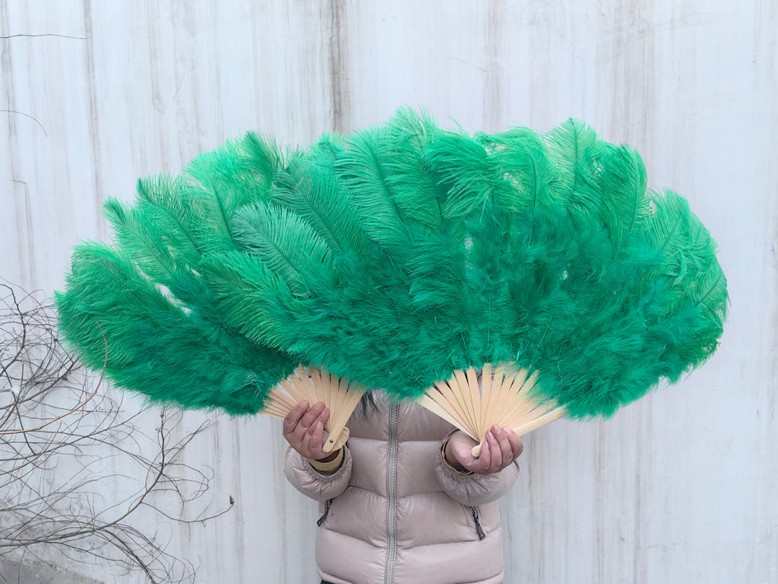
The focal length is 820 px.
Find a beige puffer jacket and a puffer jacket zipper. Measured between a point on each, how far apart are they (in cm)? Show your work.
Beige puffer jacket: pixel (405, 511), depth ≈ 211.3 cm
Puffer jacket zipper: pixel (391, 510), depth ≈ 211.5 cm
Gap in the image plane ≈ 3.4 cm
Depth gap = 211.5 − 211.3 = 0.2 cm
Straight-line distance = √(gap in the image plane² + depth gap²) = √(3.4² + 0.2²) = 3.4 cm
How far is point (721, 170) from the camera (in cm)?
238.1
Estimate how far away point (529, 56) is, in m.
2.457
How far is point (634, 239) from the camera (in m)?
1.829
